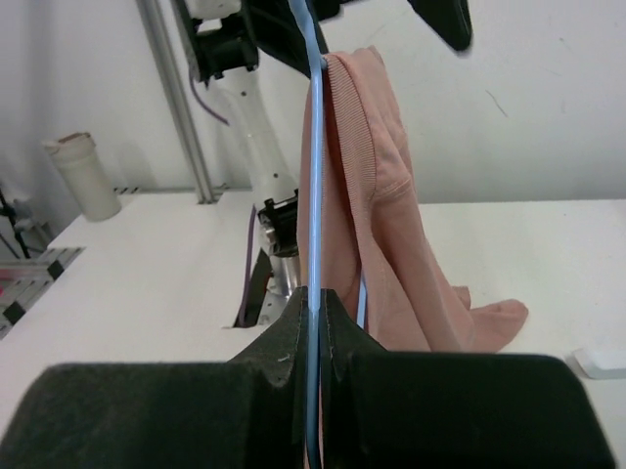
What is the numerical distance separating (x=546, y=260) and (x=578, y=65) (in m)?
0.40

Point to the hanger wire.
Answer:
[316,147]

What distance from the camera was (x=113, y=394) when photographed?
0.105 ft

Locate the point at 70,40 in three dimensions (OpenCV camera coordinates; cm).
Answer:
(-53.4, -42.5, 82.1)

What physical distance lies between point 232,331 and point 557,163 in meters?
0.77

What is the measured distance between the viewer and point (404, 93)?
79.6cm

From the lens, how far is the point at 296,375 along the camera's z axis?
0.237ft

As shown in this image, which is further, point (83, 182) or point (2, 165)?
point (2, 165)

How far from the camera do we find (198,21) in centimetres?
48.4

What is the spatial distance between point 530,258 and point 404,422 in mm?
708

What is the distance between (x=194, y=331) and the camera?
586 millimetres

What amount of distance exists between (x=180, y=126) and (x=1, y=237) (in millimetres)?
749

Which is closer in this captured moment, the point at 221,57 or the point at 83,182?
the point at 221,57

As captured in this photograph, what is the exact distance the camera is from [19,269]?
0.74m

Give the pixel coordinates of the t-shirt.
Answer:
[382, 225]

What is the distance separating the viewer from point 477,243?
0.69m

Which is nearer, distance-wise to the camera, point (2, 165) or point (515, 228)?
point (515, 228)

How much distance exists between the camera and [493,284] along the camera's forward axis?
0.60 m

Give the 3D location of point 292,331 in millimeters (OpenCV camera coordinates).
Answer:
(-6, 24, 98)
